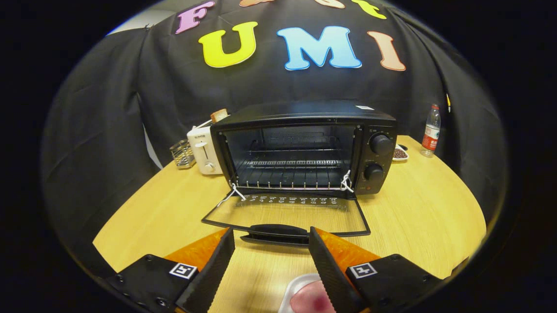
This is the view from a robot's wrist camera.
Input: How far back from the lens is the point at [165, 88]?
Output: ~651 millimetres
Input: Quick one: the point at [275, 229] nearer the lens than the point at [325, 247]? (Y/N)
Output: N
Input: the point at [249, 171] vs the point at [151, 154], which is further away
Output: the point at [151, 154]
